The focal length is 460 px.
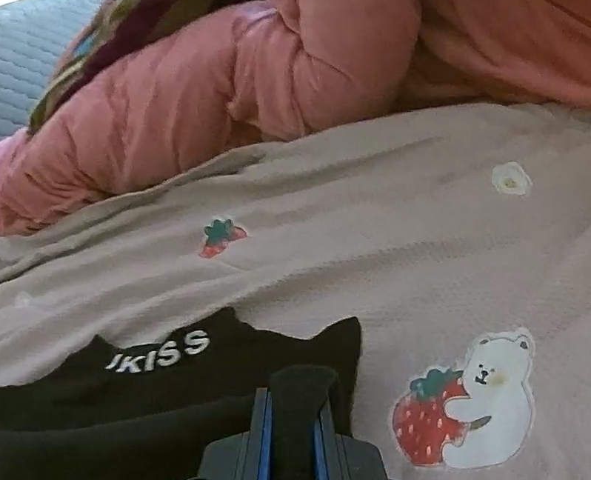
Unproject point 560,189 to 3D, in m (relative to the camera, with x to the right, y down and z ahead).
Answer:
(0.217, -0.047, 0.328)

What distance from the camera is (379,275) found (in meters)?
0.327

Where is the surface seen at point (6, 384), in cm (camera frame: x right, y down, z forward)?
(-30.0, 14.1, 38.3)

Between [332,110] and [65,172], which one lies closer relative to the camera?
[332,110]

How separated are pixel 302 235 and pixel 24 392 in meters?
0.300

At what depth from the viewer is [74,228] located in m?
0.581

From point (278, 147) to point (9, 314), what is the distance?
403 mm

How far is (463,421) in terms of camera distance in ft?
0.710

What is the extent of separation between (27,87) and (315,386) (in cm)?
133.3

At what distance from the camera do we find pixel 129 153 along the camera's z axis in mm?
550

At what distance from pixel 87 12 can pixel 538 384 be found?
173.0 cm

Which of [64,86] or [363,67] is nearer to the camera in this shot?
[363,67]

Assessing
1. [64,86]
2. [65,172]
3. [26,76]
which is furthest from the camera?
[26,76]

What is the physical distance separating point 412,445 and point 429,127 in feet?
1.063

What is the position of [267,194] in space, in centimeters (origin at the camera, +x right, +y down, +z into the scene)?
(-2.9, -4.9, 48.5)

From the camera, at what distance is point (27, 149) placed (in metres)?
0.589

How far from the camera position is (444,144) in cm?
42.4

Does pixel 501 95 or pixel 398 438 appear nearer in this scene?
pixel 398 438

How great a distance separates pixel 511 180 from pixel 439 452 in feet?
0.809

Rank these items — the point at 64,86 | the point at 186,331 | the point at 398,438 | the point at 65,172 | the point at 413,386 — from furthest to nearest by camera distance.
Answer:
the point at 64,86 > the point at 65,172 > the point at 186,331 > the point at 413,386 > the point at 398,438

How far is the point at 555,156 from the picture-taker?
0.358 meters

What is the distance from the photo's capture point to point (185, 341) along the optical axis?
1.090ft

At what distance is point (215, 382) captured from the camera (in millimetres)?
293
